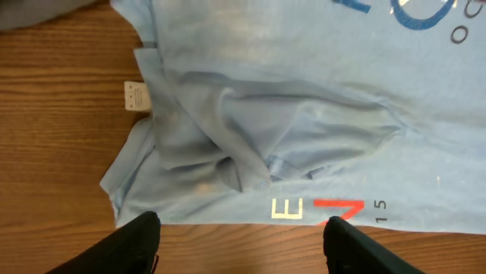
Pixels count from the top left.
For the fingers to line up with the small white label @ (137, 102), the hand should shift ten centimetres left.
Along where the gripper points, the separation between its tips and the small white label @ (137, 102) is fourteen centimetres.
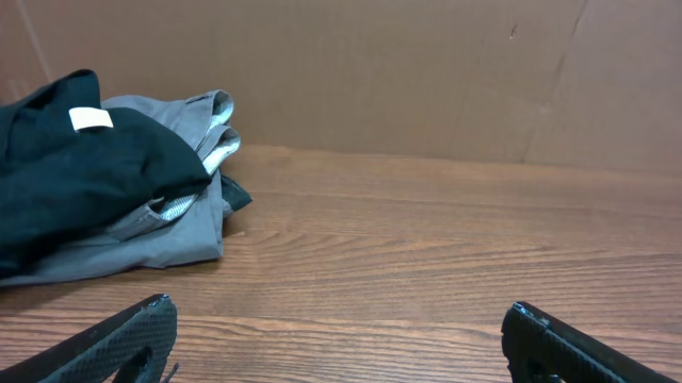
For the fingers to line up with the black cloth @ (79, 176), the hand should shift twenty-two centimetres left.
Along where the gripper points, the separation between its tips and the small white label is twenty-eight centimetres.
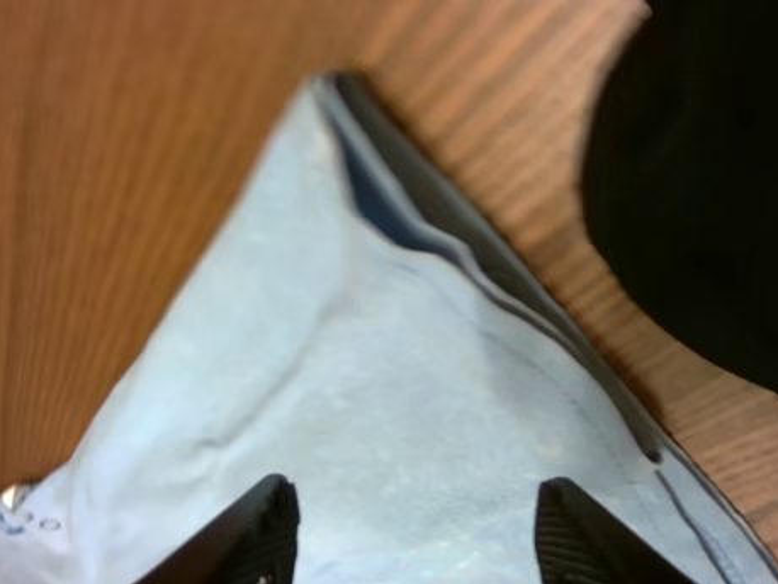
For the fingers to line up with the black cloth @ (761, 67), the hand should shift six centimetres right.
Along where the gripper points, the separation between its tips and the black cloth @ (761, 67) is four centimetres.
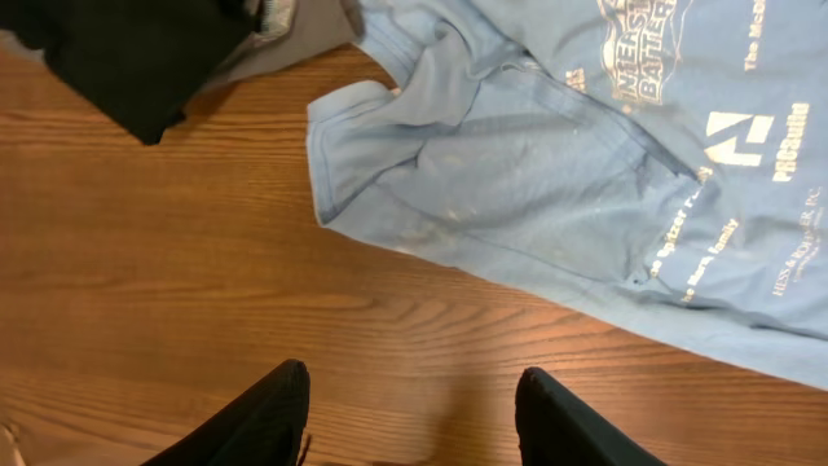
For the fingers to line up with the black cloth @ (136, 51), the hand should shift eighteen centimetres left.
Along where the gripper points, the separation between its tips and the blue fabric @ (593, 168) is twenty-four centimetres.
